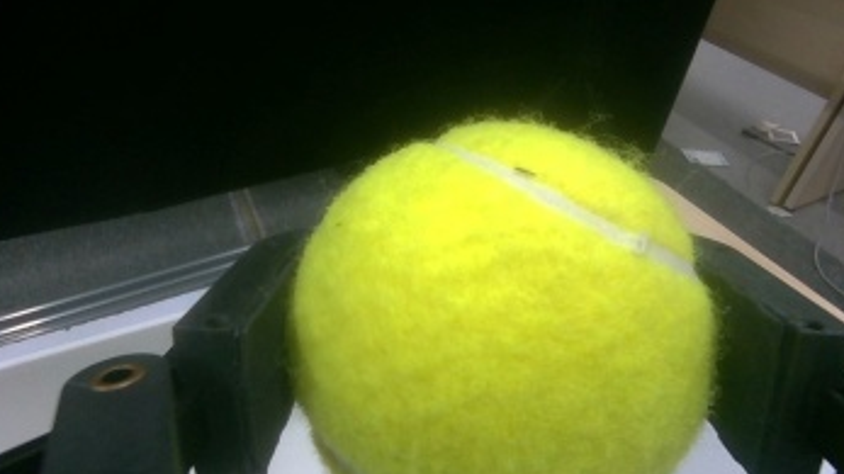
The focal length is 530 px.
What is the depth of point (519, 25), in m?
1.262
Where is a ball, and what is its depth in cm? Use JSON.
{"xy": [504, 324], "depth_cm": 6.7}
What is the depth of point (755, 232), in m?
1.456
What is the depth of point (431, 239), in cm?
7.0
